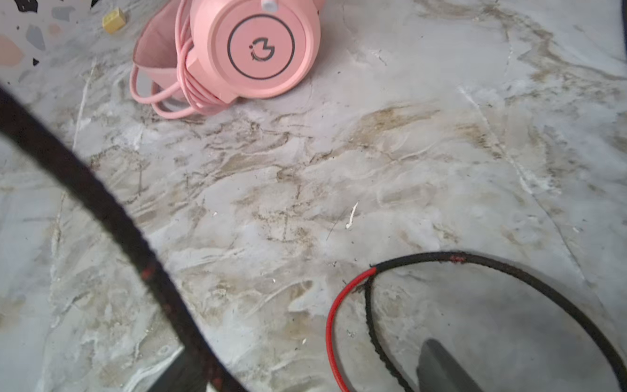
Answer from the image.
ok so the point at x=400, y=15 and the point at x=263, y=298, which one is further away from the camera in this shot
The point at x=400, y=15
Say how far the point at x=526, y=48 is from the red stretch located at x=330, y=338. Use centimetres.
22.8 cm
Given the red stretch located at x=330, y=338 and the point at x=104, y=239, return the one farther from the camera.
The point at x=104, y=239
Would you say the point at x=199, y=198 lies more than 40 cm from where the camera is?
Nope
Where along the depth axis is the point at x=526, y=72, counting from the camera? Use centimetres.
21.3 cm
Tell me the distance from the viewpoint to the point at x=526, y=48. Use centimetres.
22.1 cm
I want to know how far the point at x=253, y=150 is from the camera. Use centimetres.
26.6 cm
